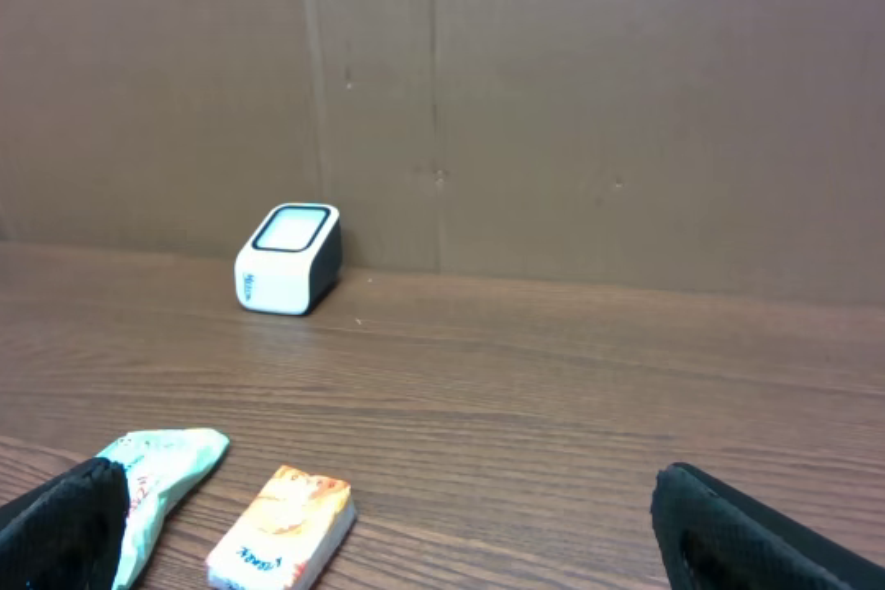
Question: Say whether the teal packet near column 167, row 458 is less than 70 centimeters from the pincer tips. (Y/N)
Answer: Y

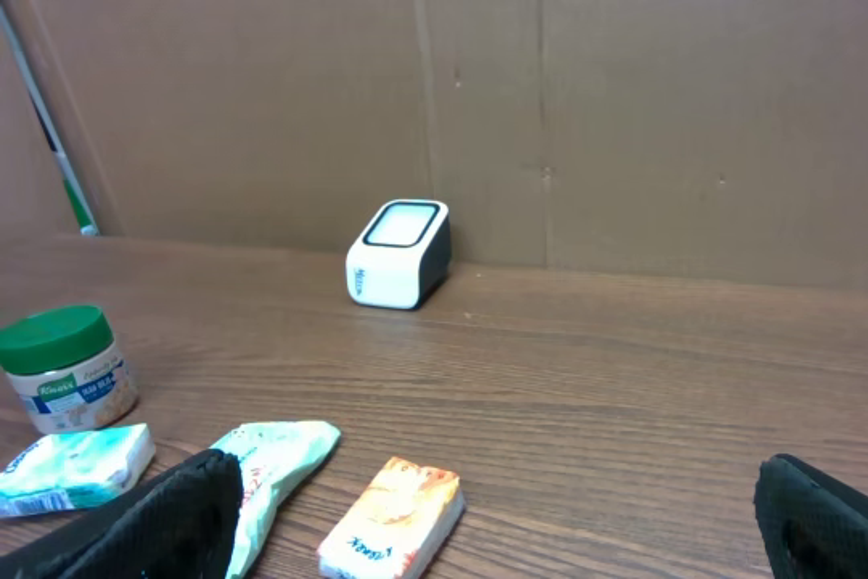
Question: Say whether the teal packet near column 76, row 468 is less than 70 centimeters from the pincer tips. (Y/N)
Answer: Y

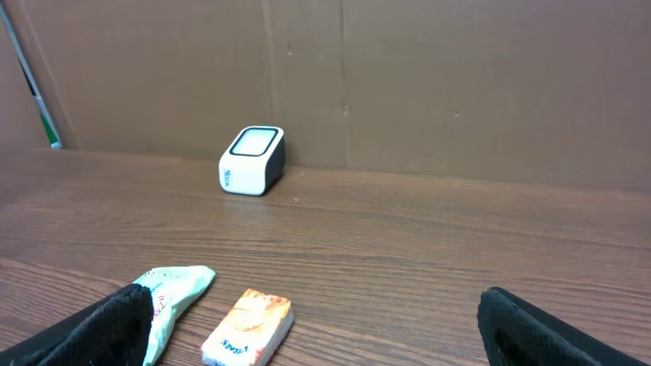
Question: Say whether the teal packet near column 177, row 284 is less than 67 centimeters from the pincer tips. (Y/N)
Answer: Y

